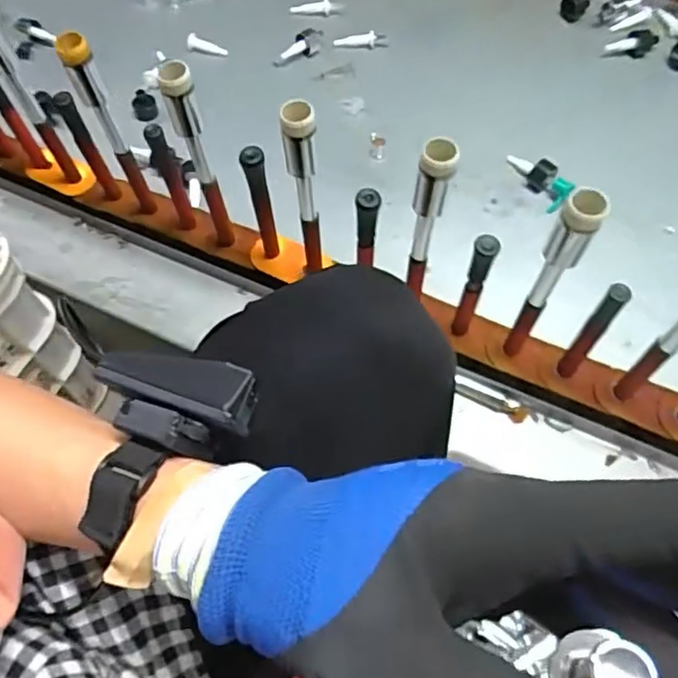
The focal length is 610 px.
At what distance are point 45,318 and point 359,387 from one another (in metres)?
0.419

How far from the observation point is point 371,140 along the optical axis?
0.742 meters

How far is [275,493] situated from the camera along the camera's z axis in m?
0.235

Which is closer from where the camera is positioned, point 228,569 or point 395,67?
point 228,569

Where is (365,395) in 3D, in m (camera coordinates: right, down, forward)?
(0.014, 0.032, 0.347)

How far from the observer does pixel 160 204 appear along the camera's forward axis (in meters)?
0.668

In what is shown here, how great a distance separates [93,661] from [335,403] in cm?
18.4

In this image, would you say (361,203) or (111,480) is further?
(361,203)

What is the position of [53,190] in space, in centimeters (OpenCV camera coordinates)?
(-33.3, -17.3, 68.9)

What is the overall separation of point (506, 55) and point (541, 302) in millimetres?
506

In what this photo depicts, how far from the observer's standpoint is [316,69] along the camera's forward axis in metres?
0.812

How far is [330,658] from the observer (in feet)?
0.648

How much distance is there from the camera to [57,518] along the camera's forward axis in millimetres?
270

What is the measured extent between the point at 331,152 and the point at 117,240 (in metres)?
0.274

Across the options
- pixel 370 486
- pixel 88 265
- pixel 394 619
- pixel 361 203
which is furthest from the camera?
pixel 88 265

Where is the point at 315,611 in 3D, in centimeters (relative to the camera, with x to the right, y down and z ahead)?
(-0.8, 8.8, 20.1)

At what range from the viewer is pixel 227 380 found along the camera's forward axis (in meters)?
0.265

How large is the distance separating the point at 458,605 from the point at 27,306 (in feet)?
1.749

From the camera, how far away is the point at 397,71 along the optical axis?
81.4 cm

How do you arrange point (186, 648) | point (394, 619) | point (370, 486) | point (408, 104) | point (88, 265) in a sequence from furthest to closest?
point (408, 104), point (88, 265), point (186, 648), point (370, 486), point (394, 619)

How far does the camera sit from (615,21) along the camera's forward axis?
85.4 centimetres

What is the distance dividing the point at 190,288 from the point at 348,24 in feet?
1.597

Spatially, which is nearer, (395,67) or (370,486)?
(370,486)
